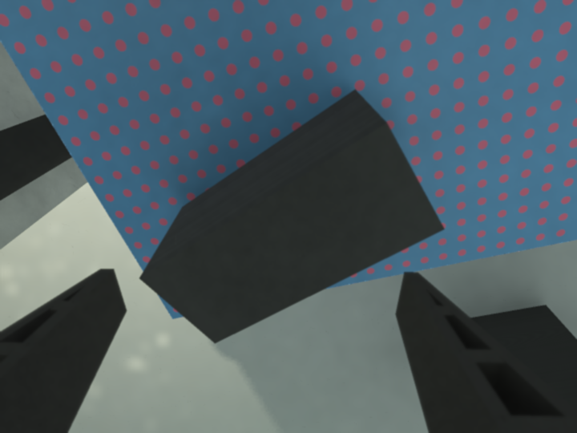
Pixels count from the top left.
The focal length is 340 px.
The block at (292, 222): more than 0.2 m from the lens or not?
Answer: No.
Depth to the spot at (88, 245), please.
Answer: 1.090 m.
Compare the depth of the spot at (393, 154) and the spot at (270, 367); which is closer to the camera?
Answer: The spot at (393, 154).
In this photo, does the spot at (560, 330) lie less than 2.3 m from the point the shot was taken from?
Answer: Yes.
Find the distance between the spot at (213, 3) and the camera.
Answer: 0.132 m.
